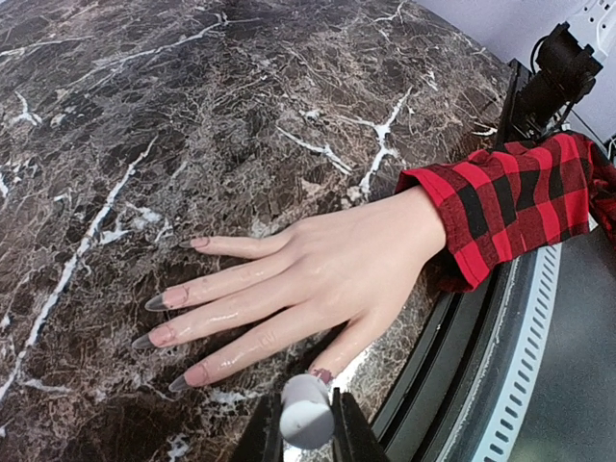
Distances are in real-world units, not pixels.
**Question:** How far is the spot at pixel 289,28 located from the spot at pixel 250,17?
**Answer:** 4.9 cm

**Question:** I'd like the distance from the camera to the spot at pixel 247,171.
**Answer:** 23.6 cm

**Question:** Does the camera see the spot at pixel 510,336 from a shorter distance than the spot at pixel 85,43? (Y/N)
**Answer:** Y

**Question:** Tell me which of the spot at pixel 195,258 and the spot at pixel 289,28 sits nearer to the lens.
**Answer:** the spot at pixel 195,258

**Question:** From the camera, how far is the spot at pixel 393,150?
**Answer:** 28.2 cm

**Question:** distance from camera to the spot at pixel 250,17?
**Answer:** 33.4 cm

